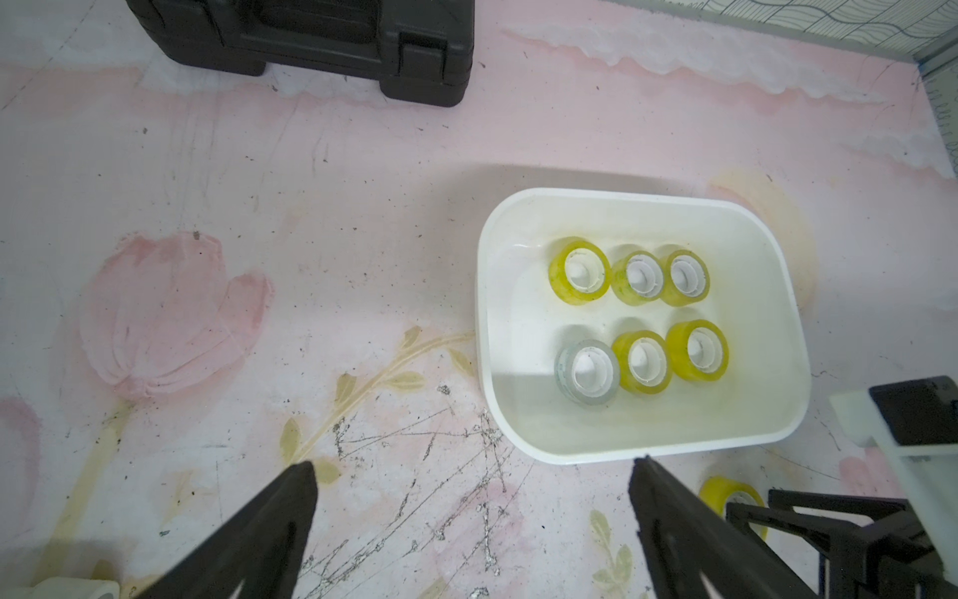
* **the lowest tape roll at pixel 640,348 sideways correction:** Right: 14 cm
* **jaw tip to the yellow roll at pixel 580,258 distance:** 23 cm
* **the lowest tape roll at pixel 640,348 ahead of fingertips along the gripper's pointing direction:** 18 cm
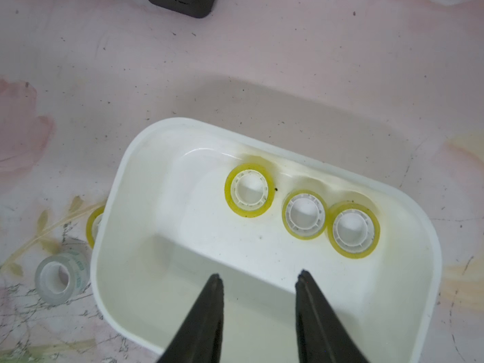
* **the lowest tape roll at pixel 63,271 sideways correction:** Left: 21 cm
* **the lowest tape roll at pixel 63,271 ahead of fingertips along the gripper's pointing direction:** 11 cm
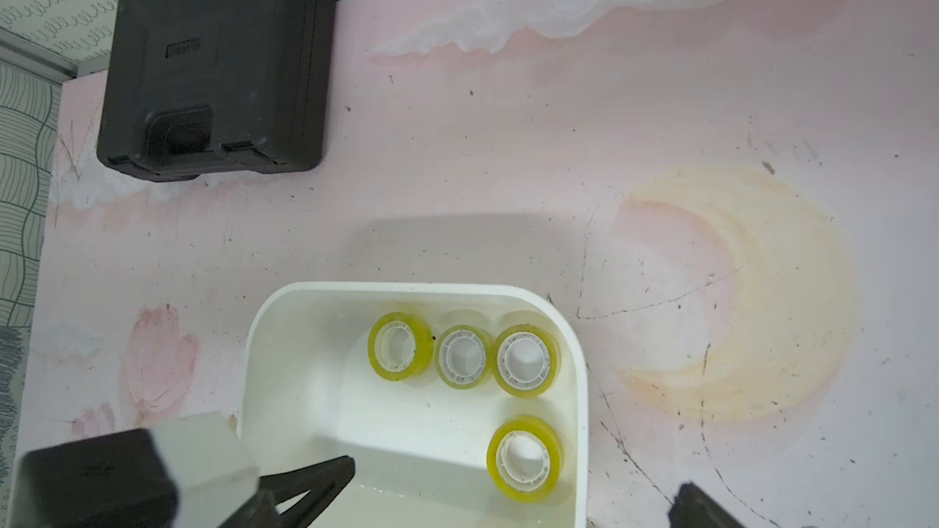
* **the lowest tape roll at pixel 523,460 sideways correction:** Right: 4 cm
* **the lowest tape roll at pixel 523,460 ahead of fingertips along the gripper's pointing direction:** 14 cm
